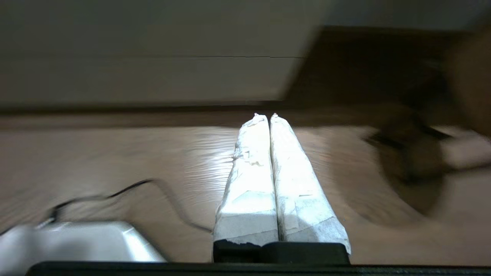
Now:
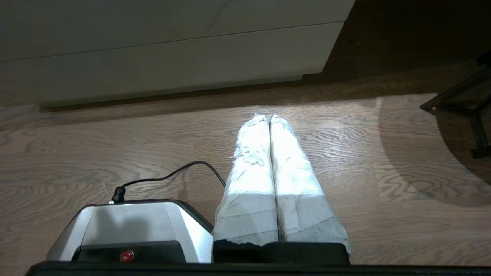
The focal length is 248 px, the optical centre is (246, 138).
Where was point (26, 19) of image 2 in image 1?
out of view
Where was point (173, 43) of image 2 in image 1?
[134, 57]
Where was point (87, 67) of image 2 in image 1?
[32, 70]
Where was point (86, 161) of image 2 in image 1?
[14, 176]
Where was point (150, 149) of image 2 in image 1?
[97, 165]
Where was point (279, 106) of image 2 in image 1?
[236, 129]
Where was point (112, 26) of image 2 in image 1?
[69, 32]
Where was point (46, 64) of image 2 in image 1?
out of view
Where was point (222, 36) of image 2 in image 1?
[186, 57]
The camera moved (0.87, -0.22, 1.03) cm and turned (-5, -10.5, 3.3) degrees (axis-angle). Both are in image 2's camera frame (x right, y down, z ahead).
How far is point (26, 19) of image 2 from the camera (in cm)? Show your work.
Match in image 1: out of view, so can't triangulate
Depth by eye ≈ 48.3 cm
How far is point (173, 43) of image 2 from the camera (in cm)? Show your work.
Match in image 1: (134, 57)
Lens distortion: small
Corrected for the turn = (134, 57) rotated by (5, 10.5, -3.3) degrees = (178, 44)
Disparity in x = 178 - 173 = 5 px, too small to triangulate
Depth by eye ≈ 59.3 cm
